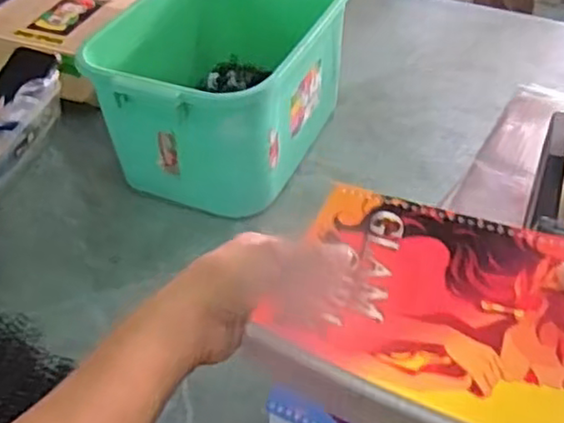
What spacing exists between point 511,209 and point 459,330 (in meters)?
0.426

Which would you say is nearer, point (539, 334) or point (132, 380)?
point (132, 380)

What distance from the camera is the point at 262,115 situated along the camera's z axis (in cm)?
69.1

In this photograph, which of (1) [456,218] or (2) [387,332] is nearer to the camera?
(2) [387,332]

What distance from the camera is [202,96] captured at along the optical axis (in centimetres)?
65.9

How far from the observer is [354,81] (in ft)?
3.323

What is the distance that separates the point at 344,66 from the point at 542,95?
293mm

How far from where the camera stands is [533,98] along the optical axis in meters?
0.939

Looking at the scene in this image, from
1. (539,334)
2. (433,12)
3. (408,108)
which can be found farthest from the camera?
(433,12)

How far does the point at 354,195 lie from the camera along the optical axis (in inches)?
19.15

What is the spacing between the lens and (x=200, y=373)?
632mm

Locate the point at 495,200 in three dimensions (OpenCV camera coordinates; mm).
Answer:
(249, -17, 799)

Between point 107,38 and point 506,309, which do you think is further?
point 107,38

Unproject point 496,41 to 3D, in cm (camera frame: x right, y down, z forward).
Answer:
(36.2, -29.0, 110.9)

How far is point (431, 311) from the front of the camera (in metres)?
0.408

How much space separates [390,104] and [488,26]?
326mm

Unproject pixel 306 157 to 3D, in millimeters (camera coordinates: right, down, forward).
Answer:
(31, -73, 871)

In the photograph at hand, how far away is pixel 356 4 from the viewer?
47.12 inches

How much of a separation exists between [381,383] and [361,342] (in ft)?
0.083

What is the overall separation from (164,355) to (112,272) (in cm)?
36.3

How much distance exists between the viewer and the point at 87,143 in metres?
0.950

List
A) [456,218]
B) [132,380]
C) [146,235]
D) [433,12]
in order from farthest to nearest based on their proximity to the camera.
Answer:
[433,12], [146,235], [456,218], [132,380]

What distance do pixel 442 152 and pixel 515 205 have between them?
0.413ft
